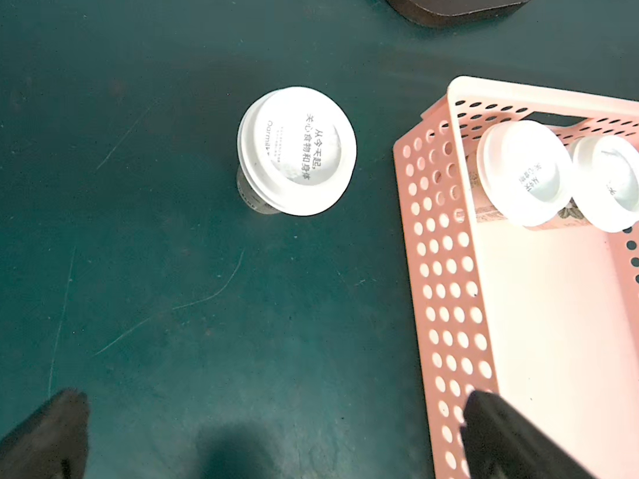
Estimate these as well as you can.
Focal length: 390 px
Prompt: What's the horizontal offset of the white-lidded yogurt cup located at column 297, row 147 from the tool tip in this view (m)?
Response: Right: 0.012 metres.

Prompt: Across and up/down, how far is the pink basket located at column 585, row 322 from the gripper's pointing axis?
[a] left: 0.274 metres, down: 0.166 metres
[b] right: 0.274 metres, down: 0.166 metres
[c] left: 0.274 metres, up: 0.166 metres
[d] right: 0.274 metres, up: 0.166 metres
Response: [b]

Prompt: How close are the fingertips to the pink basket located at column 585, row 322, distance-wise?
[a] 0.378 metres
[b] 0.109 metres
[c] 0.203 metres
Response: [a]

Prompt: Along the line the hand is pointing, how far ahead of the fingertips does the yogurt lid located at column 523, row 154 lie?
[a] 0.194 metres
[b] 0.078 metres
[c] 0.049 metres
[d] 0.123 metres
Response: [a]

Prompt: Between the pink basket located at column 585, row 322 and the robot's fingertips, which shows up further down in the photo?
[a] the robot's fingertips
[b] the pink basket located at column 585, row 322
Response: [a]

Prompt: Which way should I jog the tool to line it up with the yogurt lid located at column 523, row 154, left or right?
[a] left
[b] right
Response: [b]

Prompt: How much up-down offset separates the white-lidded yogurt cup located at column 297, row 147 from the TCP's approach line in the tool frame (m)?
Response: Up: 0.005 metres.

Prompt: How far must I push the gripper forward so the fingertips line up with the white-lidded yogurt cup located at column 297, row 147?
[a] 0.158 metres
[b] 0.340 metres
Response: [a]

